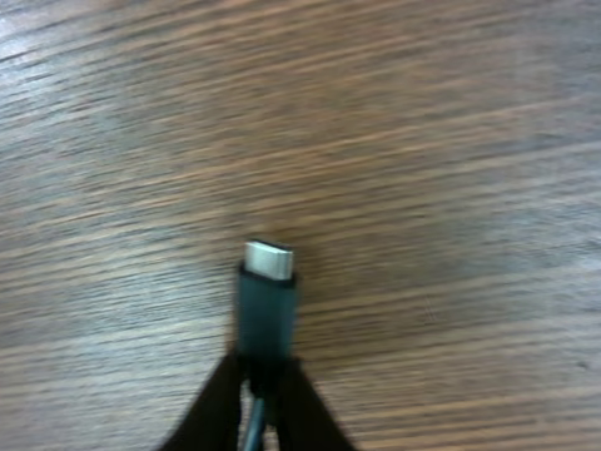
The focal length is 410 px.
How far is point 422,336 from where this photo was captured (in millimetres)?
91

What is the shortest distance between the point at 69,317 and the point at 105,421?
0.035 meters

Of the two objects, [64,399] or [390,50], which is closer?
[390,50]

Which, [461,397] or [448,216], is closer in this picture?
[448,216]

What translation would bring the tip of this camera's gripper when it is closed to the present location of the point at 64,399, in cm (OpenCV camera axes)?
(-5.2, 1.1, 0.5)

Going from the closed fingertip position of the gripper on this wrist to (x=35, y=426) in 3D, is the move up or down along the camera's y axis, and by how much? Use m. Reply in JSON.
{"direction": "down", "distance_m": 0.021}

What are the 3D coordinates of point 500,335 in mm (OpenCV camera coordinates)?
(42, 23, 91)

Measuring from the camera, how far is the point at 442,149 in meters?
0.072

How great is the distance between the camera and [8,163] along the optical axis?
7.2 cm

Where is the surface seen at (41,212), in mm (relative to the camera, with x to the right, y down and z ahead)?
(-52, -3, 76)

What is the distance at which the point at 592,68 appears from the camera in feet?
0.221

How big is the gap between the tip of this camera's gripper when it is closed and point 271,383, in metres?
0.006

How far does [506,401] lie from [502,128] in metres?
0.066

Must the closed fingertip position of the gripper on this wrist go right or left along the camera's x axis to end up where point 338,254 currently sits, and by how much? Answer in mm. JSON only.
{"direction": "right", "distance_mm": 17}

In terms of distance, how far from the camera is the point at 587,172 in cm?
7.5

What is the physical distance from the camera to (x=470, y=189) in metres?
0.076

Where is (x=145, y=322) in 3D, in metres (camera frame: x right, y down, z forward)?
(-0.035, 0.022, 0.088)

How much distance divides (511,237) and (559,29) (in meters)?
0.035

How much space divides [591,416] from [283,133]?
9.8cm

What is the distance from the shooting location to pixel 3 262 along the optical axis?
81mm

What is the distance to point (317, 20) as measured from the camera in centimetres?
6.3

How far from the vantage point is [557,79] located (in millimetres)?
68

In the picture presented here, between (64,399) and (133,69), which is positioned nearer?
(133,69)

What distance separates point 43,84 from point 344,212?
58 mm

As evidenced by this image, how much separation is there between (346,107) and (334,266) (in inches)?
1.22
